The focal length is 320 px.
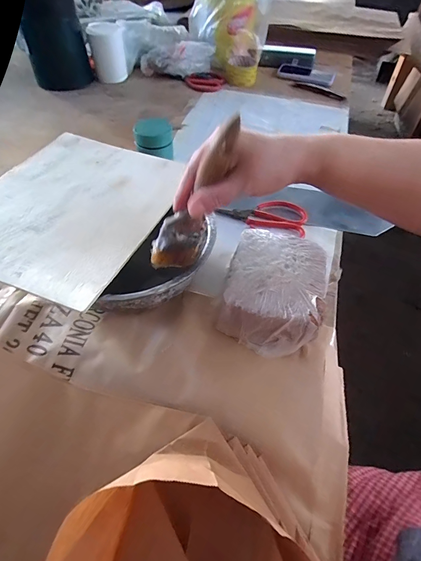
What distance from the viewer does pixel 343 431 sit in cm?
32.1

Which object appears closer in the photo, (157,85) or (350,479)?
(350,479)

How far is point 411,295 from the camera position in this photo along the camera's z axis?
1279 millimetres

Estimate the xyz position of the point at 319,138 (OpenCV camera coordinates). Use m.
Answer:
(0.093, -0.122, 0.276)

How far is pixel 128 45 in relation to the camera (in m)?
0.859

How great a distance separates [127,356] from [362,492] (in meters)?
0.319

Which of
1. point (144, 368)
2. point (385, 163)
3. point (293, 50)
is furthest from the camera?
point (293, 50)

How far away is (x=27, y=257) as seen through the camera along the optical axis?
0.354 m

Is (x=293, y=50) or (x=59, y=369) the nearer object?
(x=59, y=369)

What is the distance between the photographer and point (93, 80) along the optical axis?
34.36 inches

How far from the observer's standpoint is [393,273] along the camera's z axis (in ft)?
4.200

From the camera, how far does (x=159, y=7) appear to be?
1040 millimetres

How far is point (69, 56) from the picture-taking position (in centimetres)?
80.1

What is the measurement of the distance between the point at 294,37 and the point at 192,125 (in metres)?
0.668

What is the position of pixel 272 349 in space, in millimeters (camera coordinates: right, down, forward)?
(72, 80, 368)

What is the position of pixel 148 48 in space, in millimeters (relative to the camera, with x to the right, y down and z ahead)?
(-171, -644, 891)

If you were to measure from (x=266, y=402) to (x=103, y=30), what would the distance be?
37.30 inches

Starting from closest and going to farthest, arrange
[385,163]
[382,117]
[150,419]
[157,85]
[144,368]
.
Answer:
1. [385,163]
2. [150,419]
3. [144,368]
4. [157,85]
5. [382,117]

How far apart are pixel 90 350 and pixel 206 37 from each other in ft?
3.107

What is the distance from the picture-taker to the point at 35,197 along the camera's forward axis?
16.67 inches

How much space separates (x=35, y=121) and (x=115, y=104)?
0.629 feet

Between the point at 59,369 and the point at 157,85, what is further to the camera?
the point at 157,85

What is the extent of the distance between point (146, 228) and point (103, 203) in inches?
3.15
